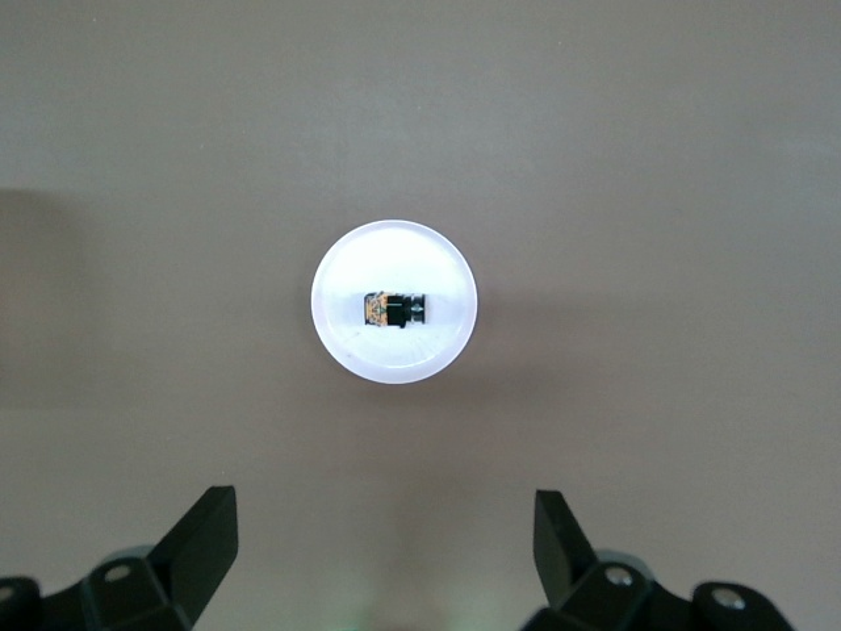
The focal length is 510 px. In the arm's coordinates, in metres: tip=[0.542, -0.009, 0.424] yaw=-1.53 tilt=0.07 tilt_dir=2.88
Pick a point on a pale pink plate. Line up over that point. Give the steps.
Pale pink plate: pixel (346, 346)
Spot straight below the gripper: (417, 306)
Offset right in the image ≈ -0.084 m
Offset up in the image ≈ -0.049 m
Image right, in the arm's axes = (cos(yaw), sin(yaw)) = (cos(-1.53), sin(-1.53)) = (0.041, -0.999)
Image up, in the arm's axes = (-sin(yaw), cos(yaw)) = (0.999, 0.041)
Move = offset right · image right + offset up · image up = -0.084 · (0.041, -0.999) + (-0.049) · (0.999, 0.041) = (-0.052, 0.082) m
Target = tip + move = (0.542, -0.009) + (-0.052, 0.082) = (0.490, 0.073) m
Distance to move = √((-0.052)² + 0.082²) = 0.097 m
Already lined up (within 0.02 m)? 0.097 ≥ 0.02, so no
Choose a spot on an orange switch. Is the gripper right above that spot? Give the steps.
Orange switch: pixel (397, 310)
Spot straight below the gripper: (417, 306)
Offset right in the image ≈ -0.022 m
Offset up in the image ≈ -0.004 m
Image right, in the arm's axes = (cos(yaw), sin(yaw)) = (cos(-1.53), sin(-1.53)) = (0.041, -0.999)
Image up, in the arm's axes = (-sin(yaw), cos(yaw)) = (0.999, 0.041)
Move = offset right · image right + offset up · image up = -0.022 · (0.041, -0.999) + (-0.004) · (0.999, 0.041) = (-0.005, 0.022) m
Target = tip + move = (0.542, -0.009) + (-0.005, 0.022) = (0.537, 0.013) m
Distance to move = √((-0.005)² + 0.022²) = 0.023 m
Lined up (within 0.02 m)? 0.023 ≥ 0.02, so no
